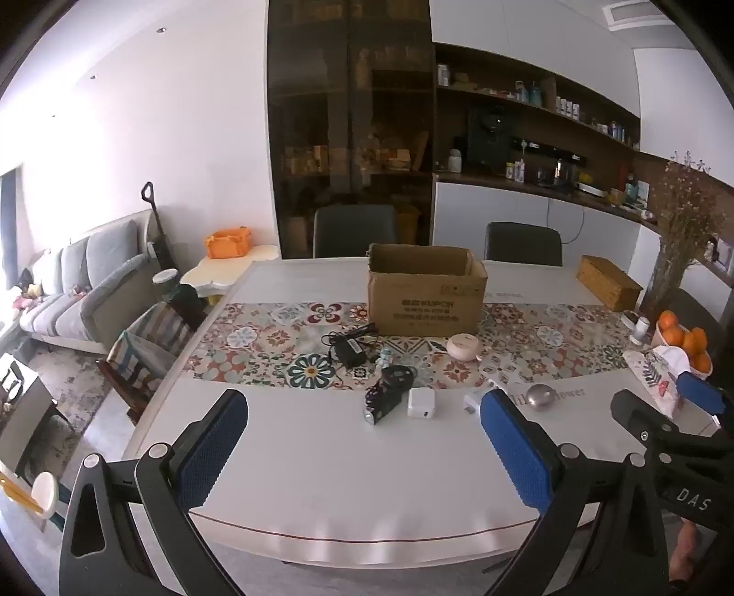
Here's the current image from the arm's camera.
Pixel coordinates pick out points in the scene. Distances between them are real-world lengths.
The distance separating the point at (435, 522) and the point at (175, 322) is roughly 74.5 cm.
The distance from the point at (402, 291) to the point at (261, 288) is 46.7 cm.
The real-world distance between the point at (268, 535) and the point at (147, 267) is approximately 222.1 cm.
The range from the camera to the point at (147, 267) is 169.8 cm.
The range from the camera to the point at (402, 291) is 53.3 cm.
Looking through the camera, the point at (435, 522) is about 27.7 cm away.
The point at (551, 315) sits 65.7 cm from the camera.
